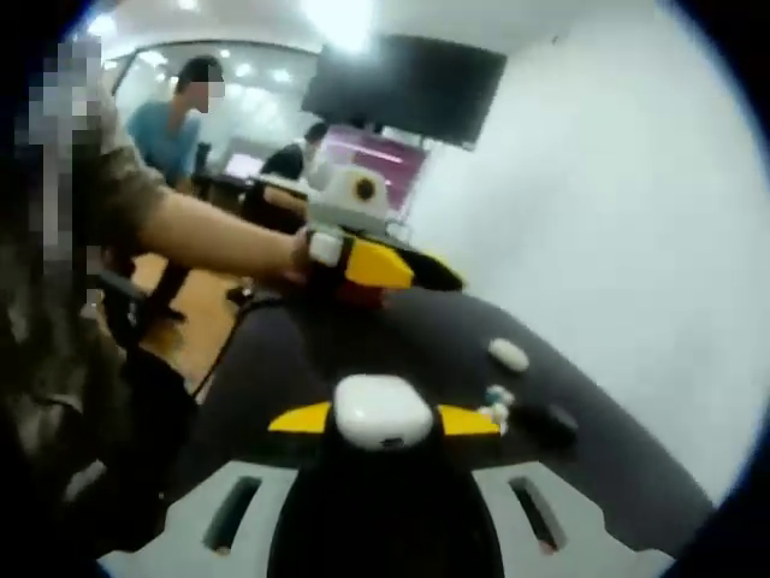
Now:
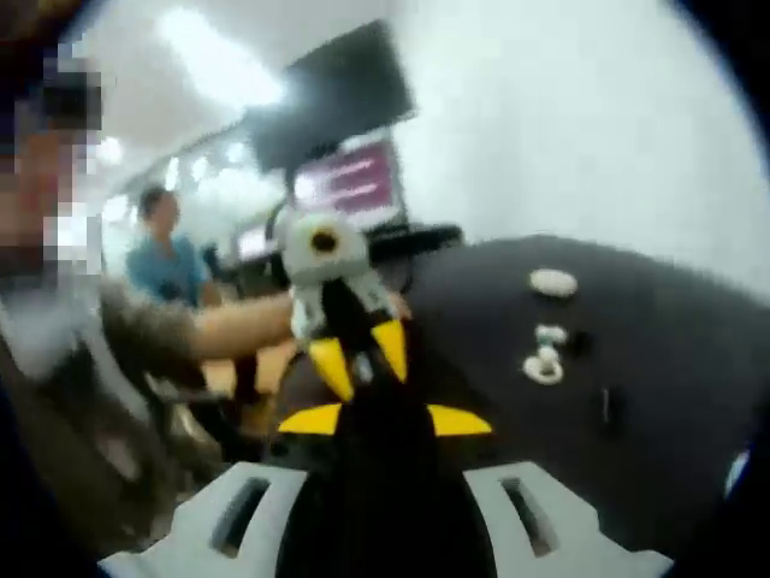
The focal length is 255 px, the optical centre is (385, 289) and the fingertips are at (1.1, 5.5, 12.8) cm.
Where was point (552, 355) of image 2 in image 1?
[502, 412]
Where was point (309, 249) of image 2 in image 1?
[350, 189]
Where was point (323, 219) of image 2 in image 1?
[368, 172]
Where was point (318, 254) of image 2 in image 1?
[354, 198]
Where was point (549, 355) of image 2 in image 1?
[500, 411]
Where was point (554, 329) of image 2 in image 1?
[505, 391]
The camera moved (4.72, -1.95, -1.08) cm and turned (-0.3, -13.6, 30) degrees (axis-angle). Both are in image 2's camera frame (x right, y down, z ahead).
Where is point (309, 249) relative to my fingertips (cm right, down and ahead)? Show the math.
Same point in image 1: (350, 189)
Lens distortion: small
Without the rotation = (350, 189) rotated by (0.3, 13.6, -30) degrees = (363, 205)
Shift in x = 363 - 309 = 54 px
Pixels from centre = 363 - 385 = -22 px
Depth = (focal length * move right - pixels from centre * move ahead) / shift = (255 * 4.72 - (-22) * (-1.08)) / 54 = (1203.6 - 23.76) / 54 = 1179.84 / 54 = 21.8 cm
Right of the camera ≈ -6.8 cm
Down from the camera ≈ -3.5 cm
From the fingertips = (right, down, depth) - fingertips = (-6.8, -3.5, 21.8) - (1.1, 5.5, 12.8) = (-7.9, -9.0, 9.0) cm
Is that point where the fingertips would close? no
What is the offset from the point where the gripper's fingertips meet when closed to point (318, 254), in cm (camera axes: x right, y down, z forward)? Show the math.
Same point in image 1: (354, 198)
Lens distortion: small
Without the rotation = (354, 198) rotated by (0.3, 13.6, -30) degrees = (371, 210)
Shift in x = 371 - 318 = 53 px
Pixels from centre = 371 - 385 = -14 px
Depth = (focal length * move right - pixels from centre * move ahead) / shift = (255 * 4.72 - (-14) * (-1.08)) / 53 = (1203.6 - 15.12) / 53 = 1188.48 / 53 = 22.4 cm
Right of the camera ≈ -6.1 cm
Down from the camera ≈ -3.1 cm
From the fingertips = (right, down, depth) - fingertips = (-6.1, -3.1, 22.4) - (1.1, 5.5, 12.8) = (-7.2, -8.6, 9.6) cm
Is that point where the fingertips would close? no
